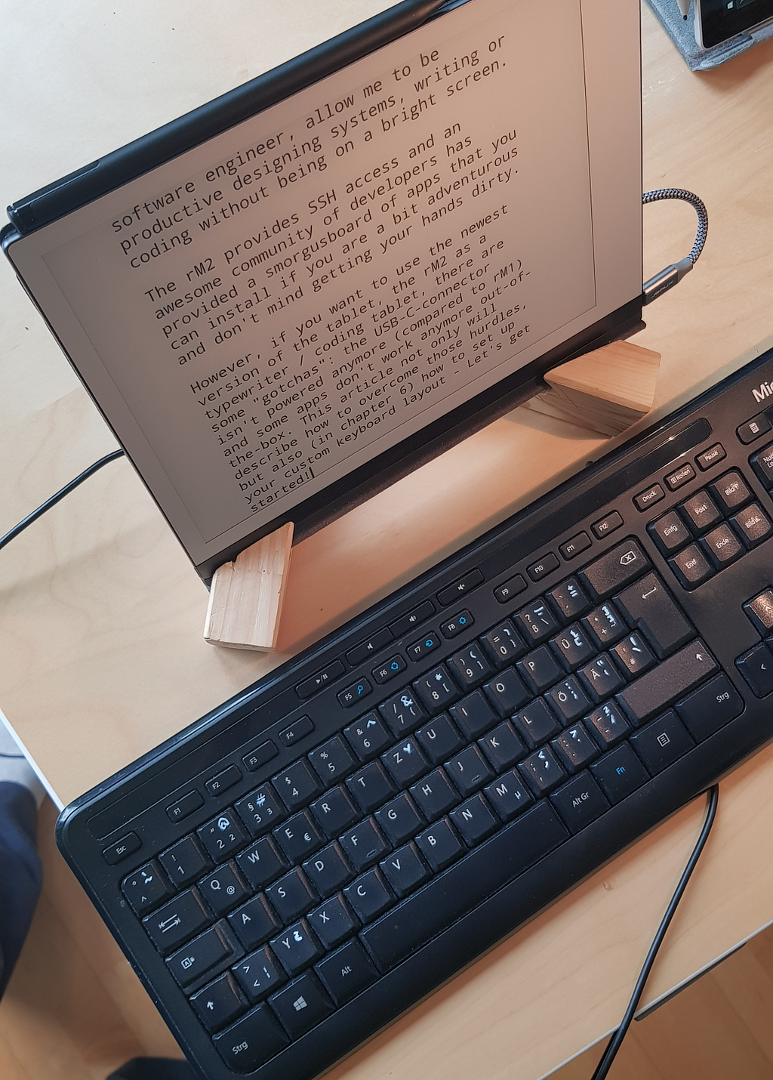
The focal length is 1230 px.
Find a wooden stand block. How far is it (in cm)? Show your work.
Pixel: (602, 388)
Edge pixels: (529, 407), (657, 369)
Span in the image = √((657 - 529)² + (407 - 369)²) = 134 px
True span ≈ 6.0 cm
Depth = focal length × true span / span in the image = 1230 × 6.0 / 134 = 55.1 cm
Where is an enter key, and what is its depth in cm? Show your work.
Pixel: (655, 615)
Edge pixels: (634, 585), (678, 647)
Span in the image = √((678 - 634)² + (647 - 585)²) = 76 px
True span ≈ 3.2 cm
Depth = focal length × true span / span in the image = 1230 × 3.2 / 76 = 51.8 cm
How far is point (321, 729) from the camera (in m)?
0.516
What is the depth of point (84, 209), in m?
0.391
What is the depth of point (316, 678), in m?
0.522
